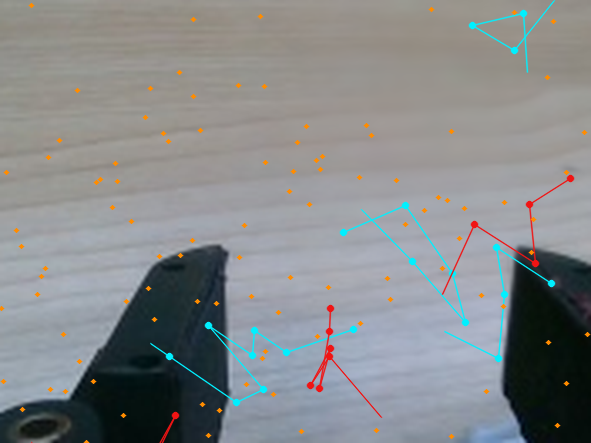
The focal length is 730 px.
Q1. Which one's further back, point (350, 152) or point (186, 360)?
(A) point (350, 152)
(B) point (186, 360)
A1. A

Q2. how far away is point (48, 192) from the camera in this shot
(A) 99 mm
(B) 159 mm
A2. B

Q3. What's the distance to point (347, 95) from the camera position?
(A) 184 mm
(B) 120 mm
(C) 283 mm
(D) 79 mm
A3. A

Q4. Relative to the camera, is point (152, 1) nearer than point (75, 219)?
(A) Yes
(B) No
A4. B

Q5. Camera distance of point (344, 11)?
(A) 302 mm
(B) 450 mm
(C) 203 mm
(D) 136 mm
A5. C

